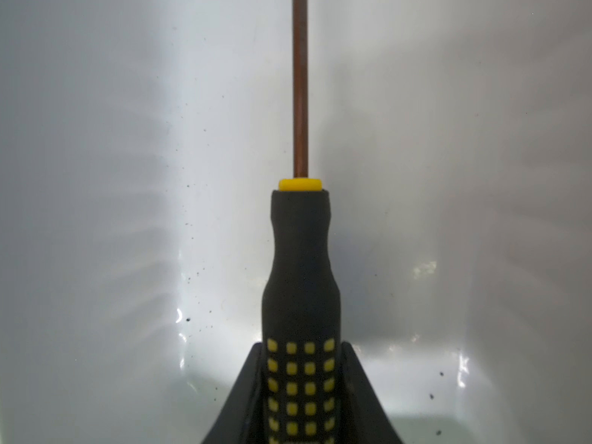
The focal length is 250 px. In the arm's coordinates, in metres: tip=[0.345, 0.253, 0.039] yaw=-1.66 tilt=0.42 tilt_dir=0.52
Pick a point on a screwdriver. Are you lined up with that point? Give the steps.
Screwdriver: pixel (299, 303)
Going straight down, the gripper lands at: (307, 356)
Gap right in the image ~ 0.002 m
Gap up in the image ~ 0.028 m
Image right, in the arm's axes = (cos(yaw), sin(yaw)) = (cos(-1.66), sin(-1.66)) = (-0.089, -0.996)
Image up, in the arm's axes = (-sin(yaw), cos(yaw)) = (0.996, -0.089)
Move = gap right * image right + gap up * image up = 0.002 * (-0.089, -0.996) + 0.028 * (0.996, -0.089) = (0.028, -0.004) m
New position = tip + move = (0.345, 0.253) + (0.028, -0.004) = (0.373, 0.249) m
Distance to move = sqrt(0.028**2 + (-0.004)**2) = 0.028 m
Lined up (within 0.02 m)? 0.028 >= 0.02, so no
